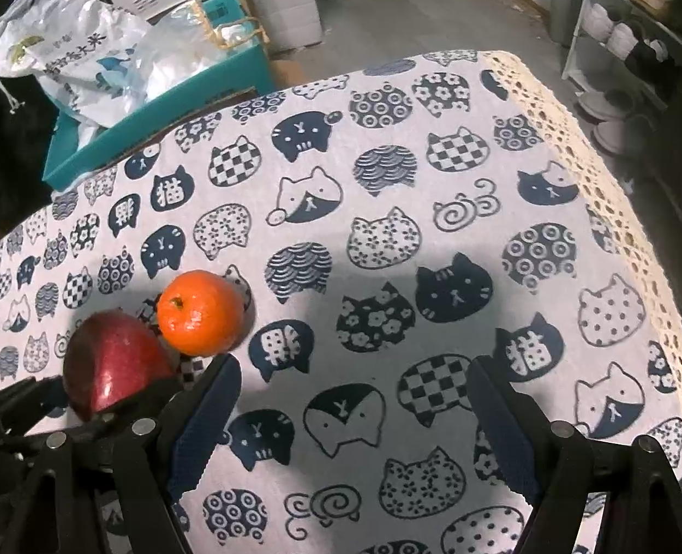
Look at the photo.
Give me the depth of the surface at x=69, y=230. 22.9 centimeters
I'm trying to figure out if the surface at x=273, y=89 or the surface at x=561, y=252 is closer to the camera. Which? The surface at x=561, y=252
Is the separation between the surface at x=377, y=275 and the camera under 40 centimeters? Yes
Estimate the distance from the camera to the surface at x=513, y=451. 7.1 centimeters
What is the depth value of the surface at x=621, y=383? 11.9 centimeters
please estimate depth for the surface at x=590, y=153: 16.0 centimeters
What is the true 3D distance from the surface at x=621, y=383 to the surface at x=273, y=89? 45.1 centimeters
